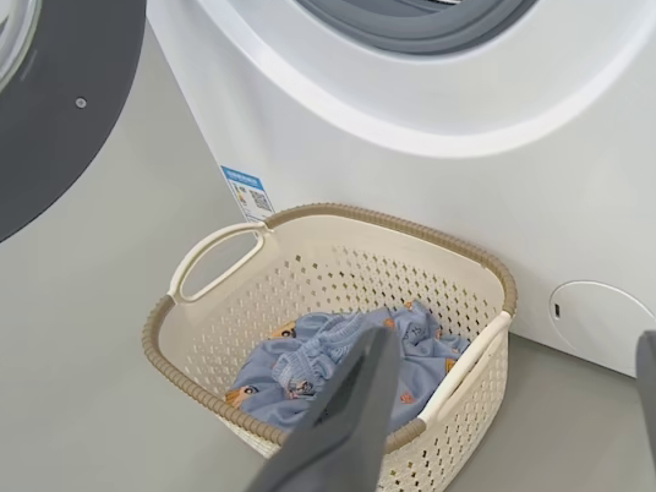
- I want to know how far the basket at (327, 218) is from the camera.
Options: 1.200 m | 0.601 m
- 0.601 m
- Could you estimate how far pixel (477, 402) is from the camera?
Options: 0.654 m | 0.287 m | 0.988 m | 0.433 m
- 0.433 m
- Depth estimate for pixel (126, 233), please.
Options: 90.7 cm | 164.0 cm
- 90.7 cm
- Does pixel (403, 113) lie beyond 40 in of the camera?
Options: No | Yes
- No
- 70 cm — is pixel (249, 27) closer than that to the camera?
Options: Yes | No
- Yes
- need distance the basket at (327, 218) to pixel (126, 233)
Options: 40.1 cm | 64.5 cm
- 40.1 cm
